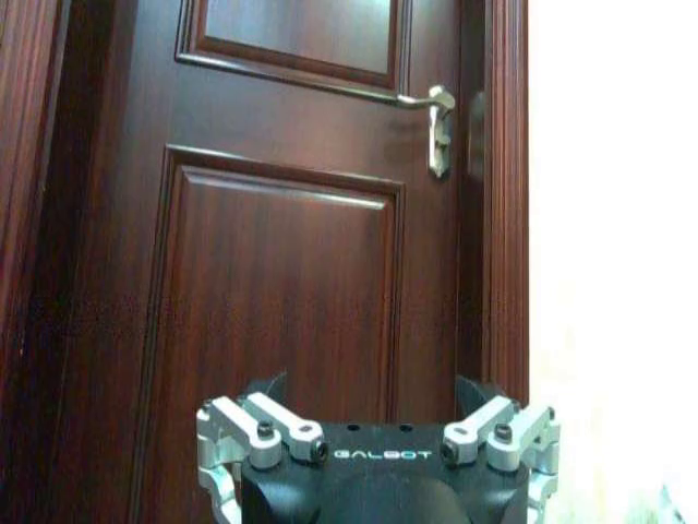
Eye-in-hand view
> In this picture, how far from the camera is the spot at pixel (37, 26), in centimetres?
About 49.1 cm from the camera.
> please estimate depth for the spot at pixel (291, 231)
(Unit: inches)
It's about 25.6 in away.
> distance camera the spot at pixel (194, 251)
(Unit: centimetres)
I'd say 61.3 cm.
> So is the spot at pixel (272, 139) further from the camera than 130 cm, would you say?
no
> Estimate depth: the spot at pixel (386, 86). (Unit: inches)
About 28.2 in.
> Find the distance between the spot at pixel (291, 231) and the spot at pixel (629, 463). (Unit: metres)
They're about 0.681 m apart.
